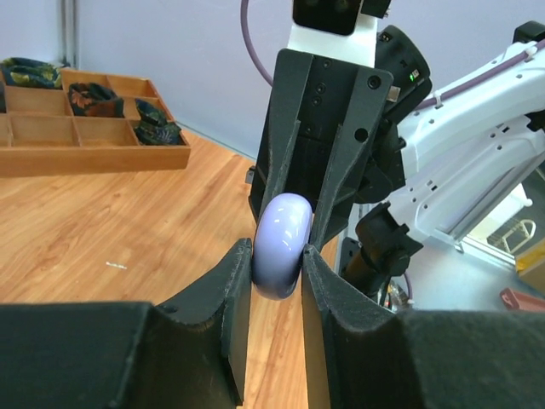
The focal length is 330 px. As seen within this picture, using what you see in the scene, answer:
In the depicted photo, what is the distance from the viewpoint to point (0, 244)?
393 mm

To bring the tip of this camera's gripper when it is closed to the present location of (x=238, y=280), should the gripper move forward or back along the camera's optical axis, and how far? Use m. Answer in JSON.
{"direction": "back", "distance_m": 0.052}

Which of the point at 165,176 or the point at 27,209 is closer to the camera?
the point at 27,209

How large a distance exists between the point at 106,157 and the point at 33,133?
0.12 metres

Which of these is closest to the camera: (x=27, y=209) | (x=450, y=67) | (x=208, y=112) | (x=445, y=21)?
(x=27, y=209)

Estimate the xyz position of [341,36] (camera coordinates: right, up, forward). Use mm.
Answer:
(41, 110, 212)

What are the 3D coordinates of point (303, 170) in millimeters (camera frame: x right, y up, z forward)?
(18, 25, 227)

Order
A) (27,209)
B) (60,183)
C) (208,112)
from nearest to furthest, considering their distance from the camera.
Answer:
(27,209), (60,183), (208,112)

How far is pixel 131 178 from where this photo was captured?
55.4 centimetres

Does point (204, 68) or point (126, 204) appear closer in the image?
point (126, 204)

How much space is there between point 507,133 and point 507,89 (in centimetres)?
8.3

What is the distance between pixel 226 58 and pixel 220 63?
0.73 inches

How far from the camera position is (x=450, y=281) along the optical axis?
67.2 cm

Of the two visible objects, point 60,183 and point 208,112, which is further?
point 208,112

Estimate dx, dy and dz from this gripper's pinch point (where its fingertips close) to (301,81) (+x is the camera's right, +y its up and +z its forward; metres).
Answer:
(0.015, 0.093, 0.048)

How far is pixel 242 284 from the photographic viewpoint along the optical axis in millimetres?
103

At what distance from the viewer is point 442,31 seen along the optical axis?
1.960 feet

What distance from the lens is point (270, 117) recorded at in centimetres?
19.5

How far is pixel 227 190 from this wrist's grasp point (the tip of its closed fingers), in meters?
0.49

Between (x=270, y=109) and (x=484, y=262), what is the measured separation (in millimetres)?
786

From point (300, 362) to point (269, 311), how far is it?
0.08 m

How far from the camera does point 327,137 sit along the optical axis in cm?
21.8

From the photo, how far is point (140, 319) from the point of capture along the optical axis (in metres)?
0.04

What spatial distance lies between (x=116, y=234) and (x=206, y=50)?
0.46 meters

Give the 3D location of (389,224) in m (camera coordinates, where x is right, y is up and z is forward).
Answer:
(0.157, -0.024, 0.465)

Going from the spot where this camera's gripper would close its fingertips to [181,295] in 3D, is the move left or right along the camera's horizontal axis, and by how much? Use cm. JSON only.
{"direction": "left", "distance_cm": 2.4}

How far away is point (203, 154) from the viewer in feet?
2.24
